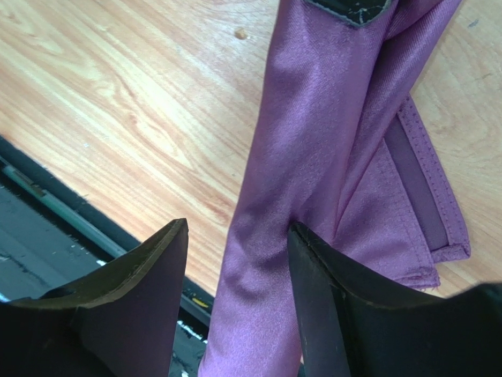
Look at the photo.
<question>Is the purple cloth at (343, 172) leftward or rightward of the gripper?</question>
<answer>right</answer>
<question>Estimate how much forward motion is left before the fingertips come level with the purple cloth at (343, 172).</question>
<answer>15 millimeters</answer>
